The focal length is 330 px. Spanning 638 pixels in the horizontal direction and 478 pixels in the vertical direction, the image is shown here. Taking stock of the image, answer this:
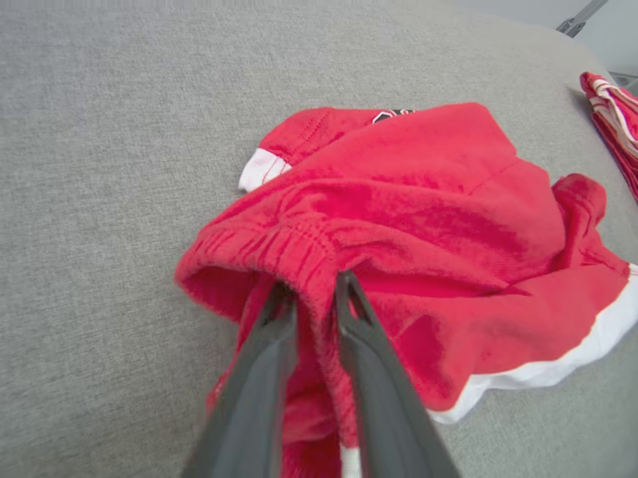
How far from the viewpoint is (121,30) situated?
0.626ft

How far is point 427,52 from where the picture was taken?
0.302 m

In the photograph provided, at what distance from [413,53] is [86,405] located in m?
0.337

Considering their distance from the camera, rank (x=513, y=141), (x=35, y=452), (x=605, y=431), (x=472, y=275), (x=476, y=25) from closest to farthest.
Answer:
(x=35, y=452) → (x=472, y=275) → (x=605, y=431) → (x=513, y=141) → (x=476, y=25)

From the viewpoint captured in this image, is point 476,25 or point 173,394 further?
point 476,25

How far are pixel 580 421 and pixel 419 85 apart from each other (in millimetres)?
284

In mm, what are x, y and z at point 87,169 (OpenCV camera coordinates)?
(-107, -32, 150)

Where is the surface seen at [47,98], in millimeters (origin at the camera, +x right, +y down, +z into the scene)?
(-133, -69, 158)

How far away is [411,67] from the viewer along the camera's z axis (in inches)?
11.18

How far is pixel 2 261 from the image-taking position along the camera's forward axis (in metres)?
0.124

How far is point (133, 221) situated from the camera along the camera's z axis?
148 millimetres

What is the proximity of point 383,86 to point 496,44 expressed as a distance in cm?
19.7

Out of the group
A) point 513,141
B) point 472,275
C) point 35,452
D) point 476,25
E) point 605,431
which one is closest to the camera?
point 35,452

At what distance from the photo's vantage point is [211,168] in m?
0.173

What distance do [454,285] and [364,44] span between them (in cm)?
22.2

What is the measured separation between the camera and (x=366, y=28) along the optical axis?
285 millimetres

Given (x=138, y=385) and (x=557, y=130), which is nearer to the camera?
(x=138, y=385)

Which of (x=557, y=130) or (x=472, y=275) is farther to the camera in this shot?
(x=557, y=130)

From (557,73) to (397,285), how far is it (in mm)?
414

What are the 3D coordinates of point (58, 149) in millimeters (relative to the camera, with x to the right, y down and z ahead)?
(-121, -42, 150)

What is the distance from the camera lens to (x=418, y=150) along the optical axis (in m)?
0.179

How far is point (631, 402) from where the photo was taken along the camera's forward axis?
0.783 feet

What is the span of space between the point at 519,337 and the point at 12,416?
215mm
